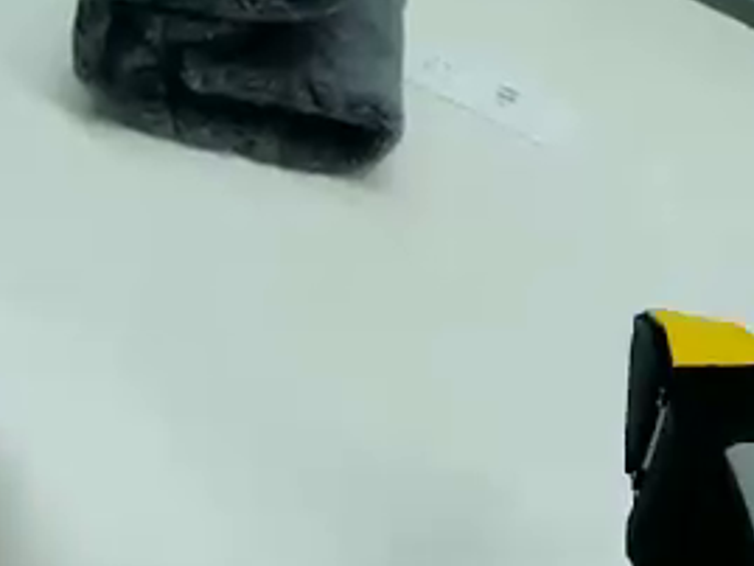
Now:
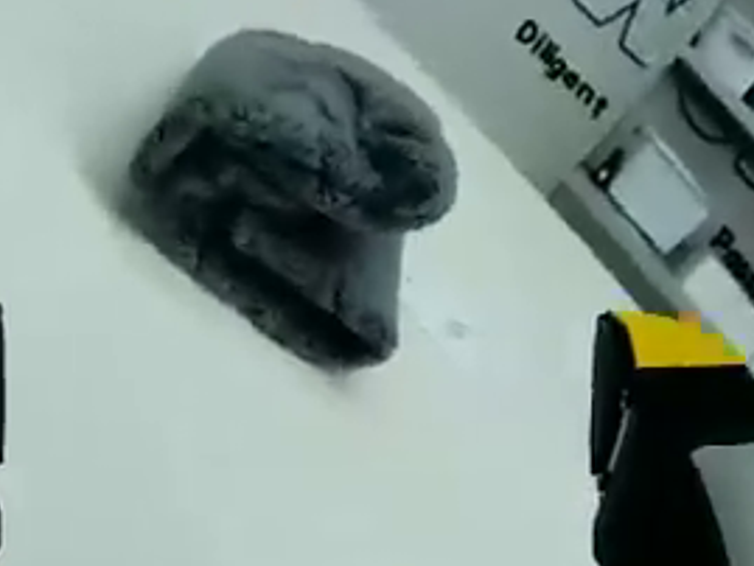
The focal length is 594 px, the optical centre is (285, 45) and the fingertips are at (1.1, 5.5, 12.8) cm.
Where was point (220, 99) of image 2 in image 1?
out of view
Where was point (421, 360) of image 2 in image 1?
[457, 132]
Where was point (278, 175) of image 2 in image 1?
[192, 4]
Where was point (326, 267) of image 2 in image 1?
[289, 73]
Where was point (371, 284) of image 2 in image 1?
[349, 70]
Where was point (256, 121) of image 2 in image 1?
out of view
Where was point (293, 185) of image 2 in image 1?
[210, 6]
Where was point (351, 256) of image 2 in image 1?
[313, 51]
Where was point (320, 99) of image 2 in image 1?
out of view
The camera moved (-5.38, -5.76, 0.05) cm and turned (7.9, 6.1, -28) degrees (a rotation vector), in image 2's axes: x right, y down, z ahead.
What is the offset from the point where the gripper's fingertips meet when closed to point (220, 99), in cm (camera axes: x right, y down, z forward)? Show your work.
In image 1: out of view, so can't triangulate
Depth by eye ~ 23.2 cm
Right of the camera = (x - centre x) * depth / focal length = (220 - 285) * 23.2 / 594 = -2.5 cm
Down from the camera = (y - centre y) * depth / focal length = (99 - 45) * 23.2 / 594 = 2.1 cm
From the fingertips = (right, down, depth) - fingertips = (-2.5, 2.1, 23.2) - (1.1, 5.5, 12.8) = (-3.6, -3.4, 10.4) cm
Between the fingers? no
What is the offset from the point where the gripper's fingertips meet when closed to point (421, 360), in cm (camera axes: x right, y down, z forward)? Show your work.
In image 1: (457, 132)
Lens distortion: too large to triangulate
Depth by eye ~ 28.6 cm
Right of the camera ~ 7.4 cm
Down from the camera ~ 17.2 cm
From the fingertips = (right, down, depth) - fingertips = (7.4, 17.2, 28.6) - (1.1, 5.5, 12.8) = (6.3, 11.7, 15.8) cm
Between the fingers? no
